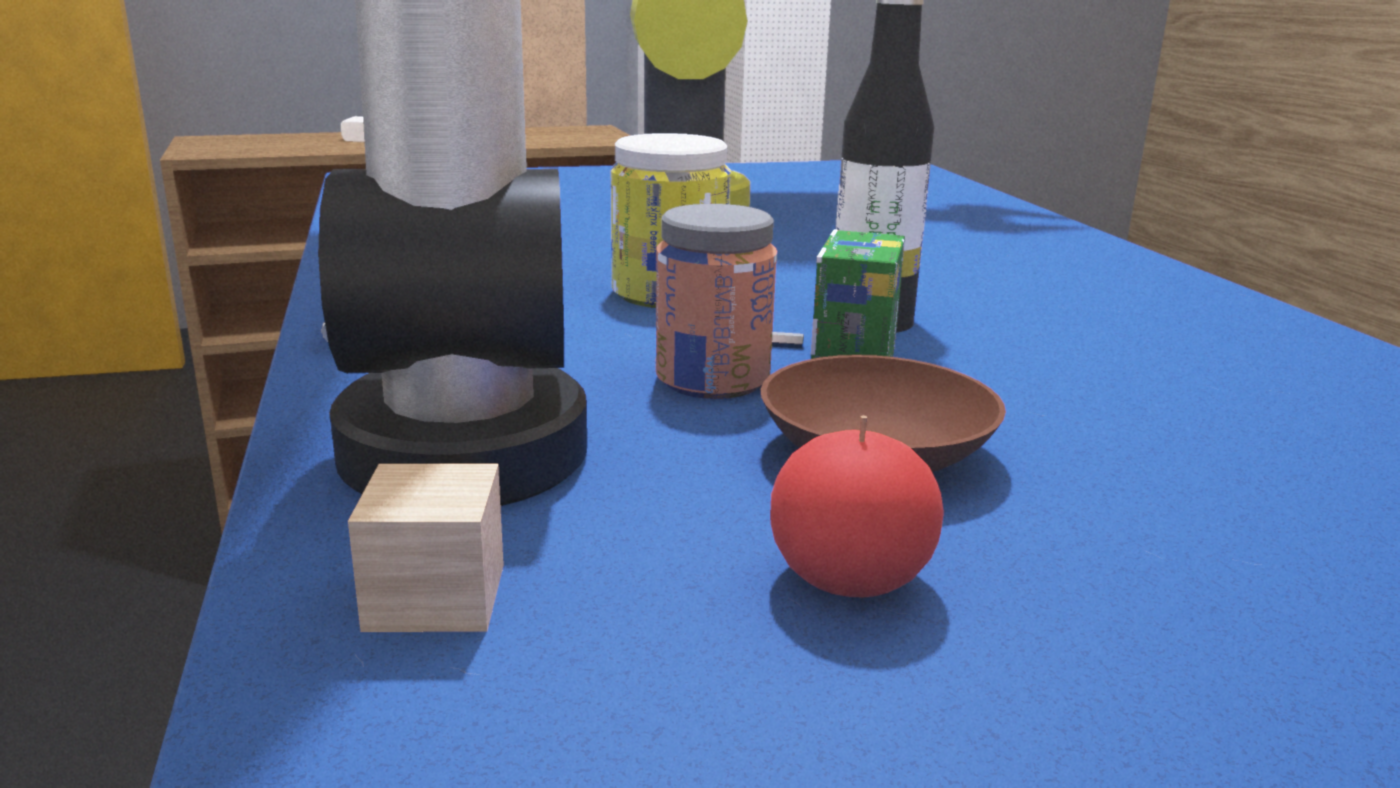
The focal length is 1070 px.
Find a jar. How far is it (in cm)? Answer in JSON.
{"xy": [715, 300], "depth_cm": 59.2}
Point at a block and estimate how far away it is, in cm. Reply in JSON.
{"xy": [427, 548], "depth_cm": 38.8}
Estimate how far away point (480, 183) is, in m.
0.467
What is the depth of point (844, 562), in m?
0.400
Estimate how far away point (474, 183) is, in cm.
46.6
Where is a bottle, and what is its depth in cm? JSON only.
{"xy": [890, 145], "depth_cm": 68.9}
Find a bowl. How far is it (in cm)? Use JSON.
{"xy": [887, 403], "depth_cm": 59.2}
